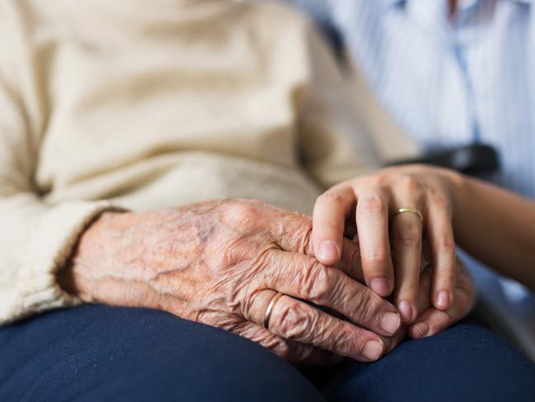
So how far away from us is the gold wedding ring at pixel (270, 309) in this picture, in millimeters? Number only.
412

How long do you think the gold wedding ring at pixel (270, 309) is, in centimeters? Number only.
1.9

